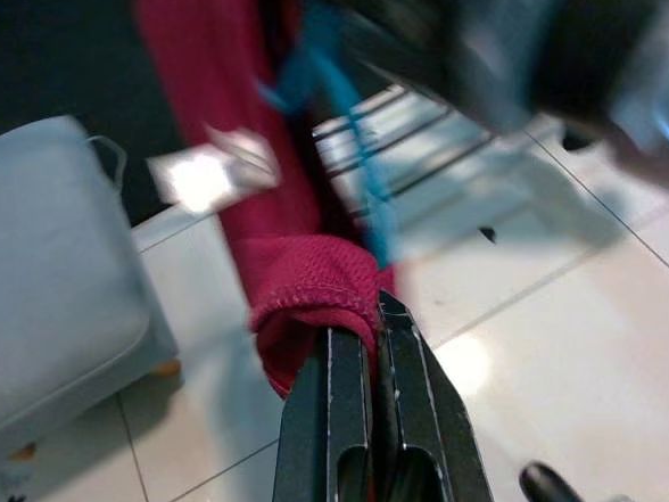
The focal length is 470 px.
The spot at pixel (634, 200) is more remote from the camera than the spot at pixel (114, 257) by 274 mm.
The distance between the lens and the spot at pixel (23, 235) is 808 mm.
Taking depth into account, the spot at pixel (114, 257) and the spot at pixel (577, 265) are 923 mm apart.
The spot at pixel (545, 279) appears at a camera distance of 992 mm.
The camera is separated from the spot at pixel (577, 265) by 997 mm.
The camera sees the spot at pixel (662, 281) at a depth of 954 mm.
